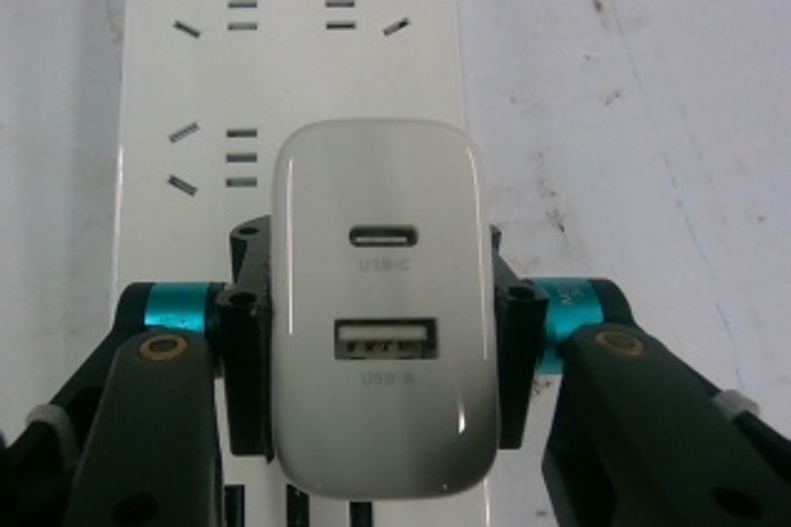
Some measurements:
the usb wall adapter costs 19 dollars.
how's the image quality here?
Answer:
a bit dim, soft and grainy
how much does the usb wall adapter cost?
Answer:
it costs 19 dollars.
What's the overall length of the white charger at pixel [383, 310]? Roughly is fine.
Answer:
2 inches
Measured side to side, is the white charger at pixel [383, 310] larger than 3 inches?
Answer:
no
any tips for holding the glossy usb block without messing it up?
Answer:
grip it firmly by its sides and keep the ports clear.
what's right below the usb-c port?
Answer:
the usb-c label is right below it, with the usb-a port further down.
